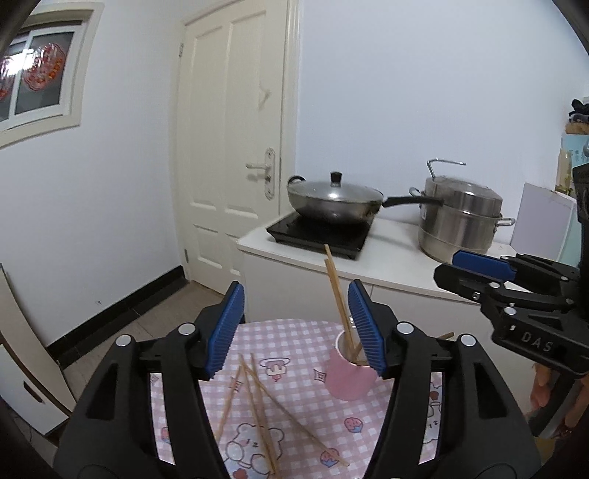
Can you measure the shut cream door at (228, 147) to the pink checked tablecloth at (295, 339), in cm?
106.2 cm
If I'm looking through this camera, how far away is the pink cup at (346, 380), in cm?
25.8 cm
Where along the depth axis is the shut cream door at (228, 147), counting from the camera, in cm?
116.1 cm
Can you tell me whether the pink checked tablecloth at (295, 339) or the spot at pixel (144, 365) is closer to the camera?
the spot at pixel (144, 365)
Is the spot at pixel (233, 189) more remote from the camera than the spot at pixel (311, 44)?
yes
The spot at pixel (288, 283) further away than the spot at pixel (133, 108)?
no
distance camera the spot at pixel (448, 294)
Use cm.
43.7 cm
